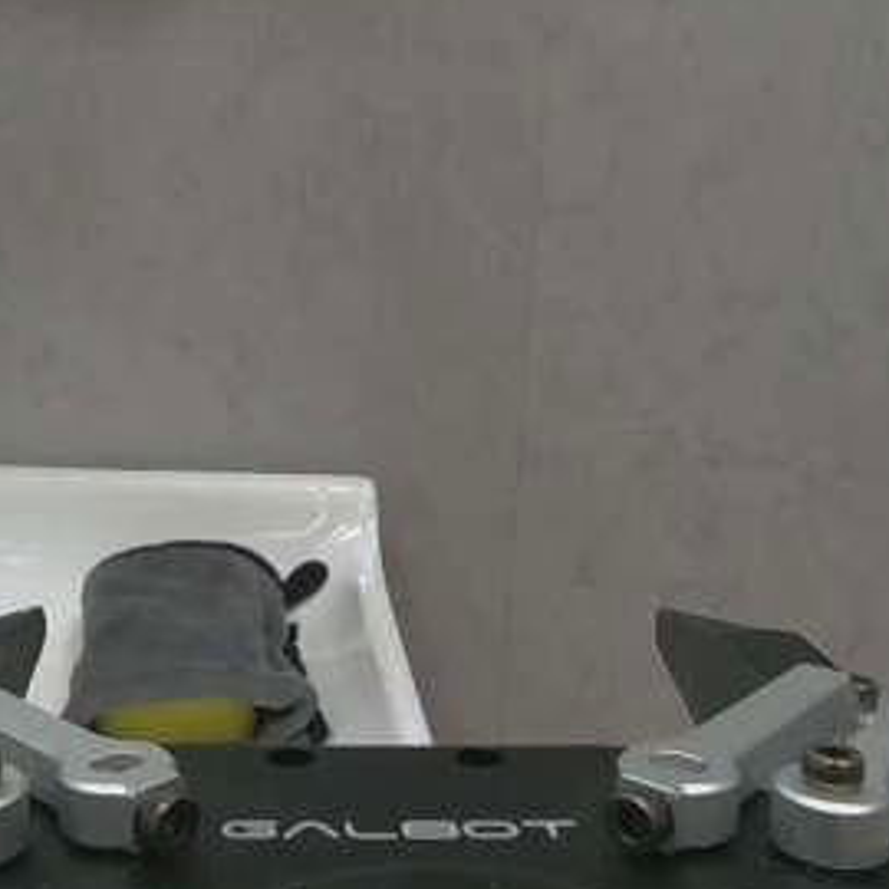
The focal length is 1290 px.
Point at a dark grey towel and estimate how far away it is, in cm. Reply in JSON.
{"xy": [186, 617], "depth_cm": 54.7}
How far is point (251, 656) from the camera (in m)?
0.525
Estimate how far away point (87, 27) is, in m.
0.662
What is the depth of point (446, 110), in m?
0.680
